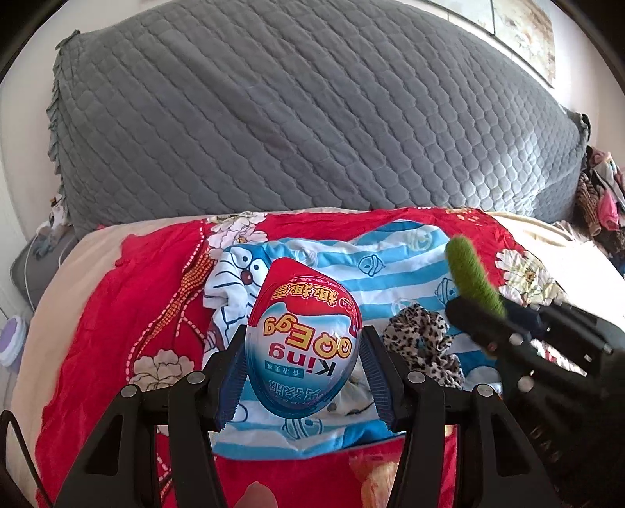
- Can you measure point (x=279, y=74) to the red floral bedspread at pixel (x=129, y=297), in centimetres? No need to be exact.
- Just about 47 cm.
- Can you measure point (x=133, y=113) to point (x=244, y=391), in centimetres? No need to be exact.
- Just about 55 cm.
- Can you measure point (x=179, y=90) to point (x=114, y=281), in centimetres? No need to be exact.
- Just about 38 cm.
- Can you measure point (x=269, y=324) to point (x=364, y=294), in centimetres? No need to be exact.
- Just about 22 cm.
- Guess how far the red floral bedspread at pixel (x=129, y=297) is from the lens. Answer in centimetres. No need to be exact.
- About 26 cm.
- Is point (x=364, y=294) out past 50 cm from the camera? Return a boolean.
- false
